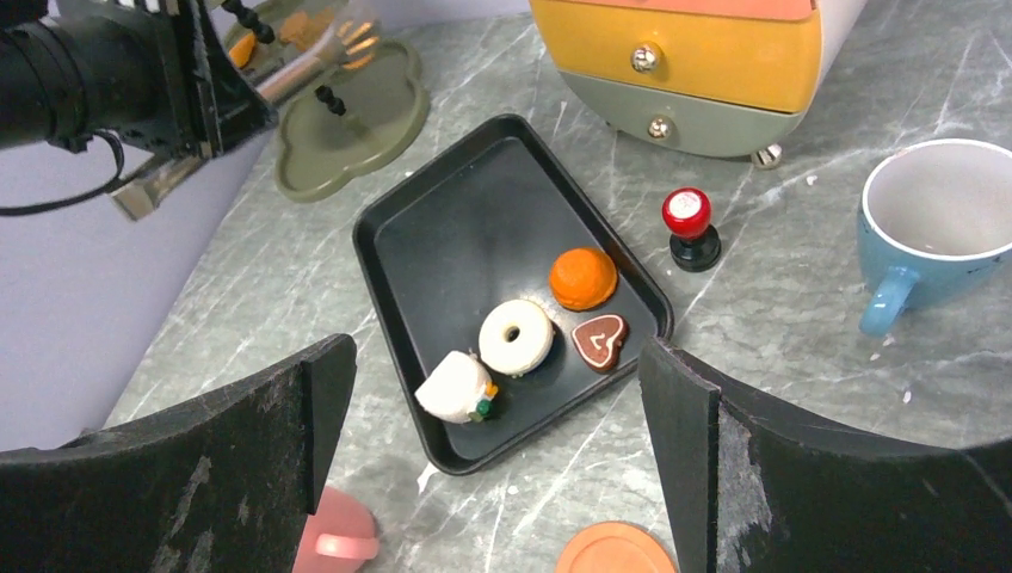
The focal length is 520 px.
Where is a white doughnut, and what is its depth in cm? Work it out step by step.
Pixel: (514, 337)
Edges: (501, 371), (530, 302)
Apparent span = √((530 − 501)² + (371 − 302)²) = 75 px
Real span ≈ 6.6 cm
Distance = focal length × real span ÷ apparent span = 520 × 6.6 ÷ 75 = 45.8 cm
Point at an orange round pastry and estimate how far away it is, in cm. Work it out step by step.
Pixel: (585, 273)
Edges: (551, 290), (615, 266)
Apparent span = √((615 − 551)² + (290 − 266)²) = 68 px
Real span ≈ 6.1 cm
Distance = focal length × real span ÷ apparent span = 520 × 6.1 ÷ 68 = 46.6 cm
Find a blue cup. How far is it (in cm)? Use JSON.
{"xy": [936, 196], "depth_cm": 33.1}
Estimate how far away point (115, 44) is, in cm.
27.1
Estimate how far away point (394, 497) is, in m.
0.463
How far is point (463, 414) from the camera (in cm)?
44.2
